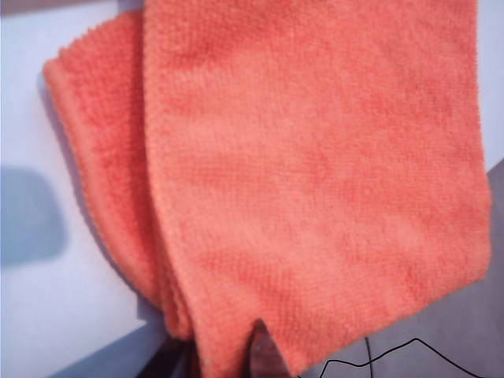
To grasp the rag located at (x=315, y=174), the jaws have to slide right.
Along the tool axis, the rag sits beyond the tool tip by 5.0 cm.
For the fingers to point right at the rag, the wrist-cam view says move up.
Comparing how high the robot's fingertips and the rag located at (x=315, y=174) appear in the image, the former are lower.
